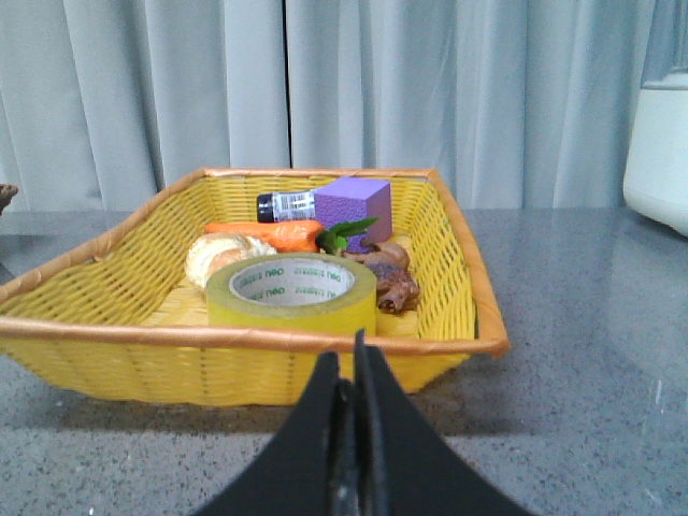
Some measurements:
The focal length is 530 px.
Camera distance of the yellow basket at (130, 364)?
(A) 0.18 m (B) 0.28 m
(B)
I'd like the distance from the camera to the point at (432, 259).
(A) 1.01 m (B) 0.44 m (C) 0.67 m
(B)
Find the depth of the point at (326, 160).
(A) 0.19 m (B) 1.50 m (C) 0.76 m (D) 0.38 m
(C)
